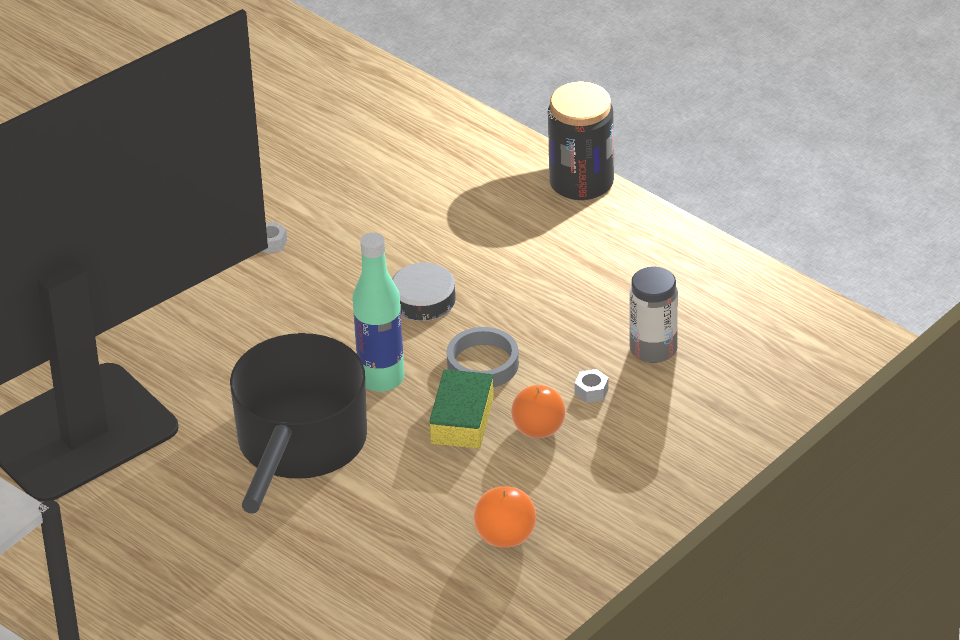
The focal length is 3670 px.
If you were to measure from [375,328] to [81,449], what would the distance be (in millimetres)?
402

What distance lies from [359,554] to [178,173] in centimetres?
52.1

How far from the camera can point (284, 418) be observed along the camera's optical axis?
467.7 cm

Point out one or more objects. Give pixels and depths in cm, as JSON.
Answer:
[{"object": "bottle", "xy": [378, 318], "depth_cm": 463.1}, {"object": "jar", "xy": [653, 315], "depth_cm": 467.6}]

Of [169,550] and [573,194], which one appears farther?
[573,194]

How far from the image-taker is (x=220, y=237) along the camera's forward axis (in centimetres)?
464.2

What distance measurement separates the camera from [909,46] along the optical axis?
6195 mm

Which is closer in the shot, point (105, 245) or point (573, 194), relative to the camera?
point (105, 245)

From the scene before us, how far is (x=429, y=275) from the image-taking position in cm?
482.8

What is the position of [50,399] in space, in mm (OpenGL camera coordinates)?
(-552, -102, -4709)

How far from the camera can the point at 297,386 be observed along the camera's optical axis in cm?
471.5

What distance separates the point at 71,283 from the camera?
4476mm

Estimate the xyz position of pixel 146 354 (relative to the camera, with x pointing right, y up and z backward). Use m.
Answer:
(-0.435, -0.045, -4.782)

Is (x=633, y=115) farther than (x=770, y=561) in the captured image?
Yes

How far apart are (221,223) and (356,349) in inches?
9.51

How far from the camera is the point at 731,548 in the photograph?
173.53 inches

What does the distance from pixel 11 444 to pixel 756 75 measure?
192.1 centimetres

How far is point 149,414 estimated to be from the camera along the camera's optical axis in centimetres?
468.2
